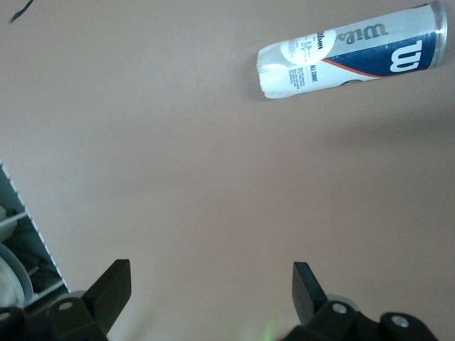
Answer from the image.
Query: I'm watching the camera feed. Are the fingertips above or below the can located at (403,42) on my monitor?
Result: below
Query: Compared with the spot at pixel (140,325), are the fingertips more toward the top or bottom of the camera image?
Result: top
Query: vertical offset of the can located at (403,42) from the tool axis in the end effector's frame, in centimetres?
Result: up by 20.1 cm
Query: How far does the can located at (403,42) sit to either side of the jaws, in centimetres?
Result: right by 21.2 cm
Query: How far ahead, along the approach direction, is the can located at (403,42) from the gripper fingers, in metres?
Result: 0.172 m
